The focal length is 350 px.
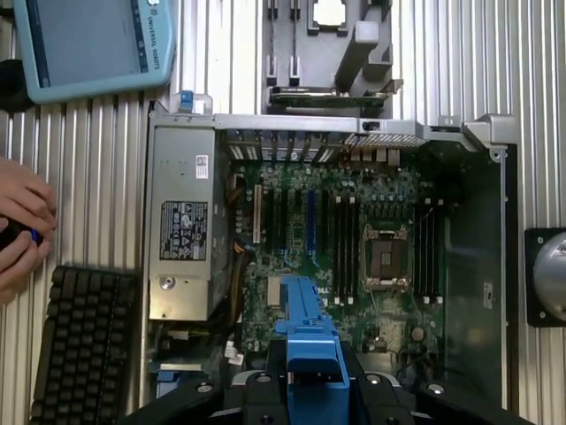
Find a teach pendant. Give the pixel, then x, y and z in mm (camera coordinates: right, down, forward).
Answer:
(87, 45), at (-295, -259, 522)

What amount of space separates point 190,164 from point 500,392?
42.9cm

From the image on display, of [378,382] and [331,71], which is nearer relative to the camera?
[378,382]

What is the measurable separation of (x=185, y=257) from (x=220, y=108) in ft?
0.91

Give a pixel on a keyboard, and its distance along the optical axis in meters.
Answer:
[84,345], 0.501 meters

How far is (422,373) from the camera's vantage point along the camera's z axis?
20.98 inches

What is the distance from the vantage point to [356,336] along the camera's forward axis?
525 millimetres

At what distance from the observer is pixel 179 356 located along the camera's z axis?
406 millimetres

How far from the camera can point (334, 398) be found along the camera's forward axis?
0.10m

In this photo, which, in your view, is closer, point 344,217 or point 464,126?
point 464,126

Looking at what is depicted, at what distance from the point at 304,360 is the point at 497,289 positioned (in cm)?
38.3

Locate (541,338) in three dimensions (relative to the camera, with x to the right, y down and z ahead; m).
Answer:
(0.417, 0.196, 0.553)

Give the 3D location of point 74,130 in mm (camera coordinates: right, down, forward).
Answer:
(-329, -136, 546)

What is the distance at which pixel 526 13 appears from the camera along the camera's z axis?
0.58m

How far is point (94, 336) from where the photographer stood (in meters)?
0.50

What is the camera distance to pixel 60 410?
49.3 centimetres

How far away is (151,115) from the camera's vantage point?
0.38 m

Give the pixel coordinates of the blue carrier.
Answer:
(309, 342)

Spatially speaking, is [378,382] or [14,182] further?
[14,182]

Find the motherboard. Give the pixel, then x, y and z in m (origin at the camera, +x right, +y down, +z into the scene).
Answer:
[354,240], at (0.109, 0.036, 0.528)

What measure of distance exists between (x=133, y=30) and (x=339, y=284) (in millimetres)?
493
